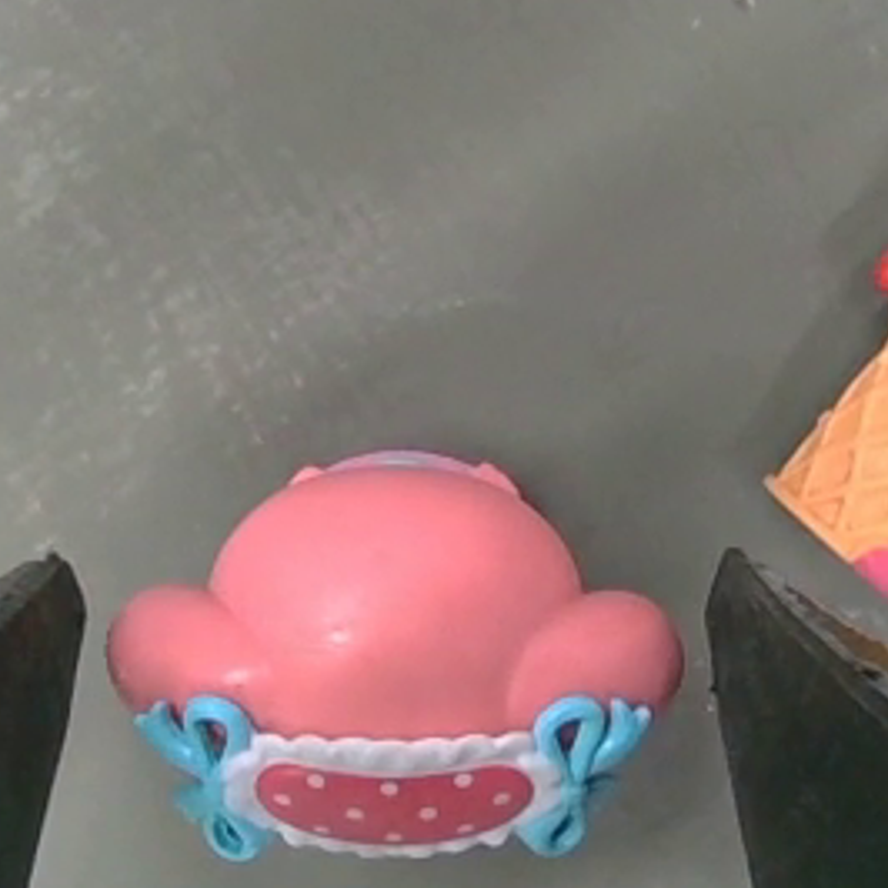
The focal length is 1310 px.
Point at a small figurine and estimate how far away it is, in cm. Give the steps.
Position in the image: (395, 672)
Edge pixels: (108, 659), (679, 649)
Size in pixels = sqrt((679 - 108)^2 + (659 - 649)^2) = 571 px
Physical size: about 5.7 cm
Depth = focal length * physical size / size in pixels = 1310 * 5.7 / 571 = 13.1 cm
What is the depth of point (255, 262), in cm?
17.4
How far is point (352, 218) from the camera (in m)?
0.174
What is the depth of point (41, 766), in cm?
13.5
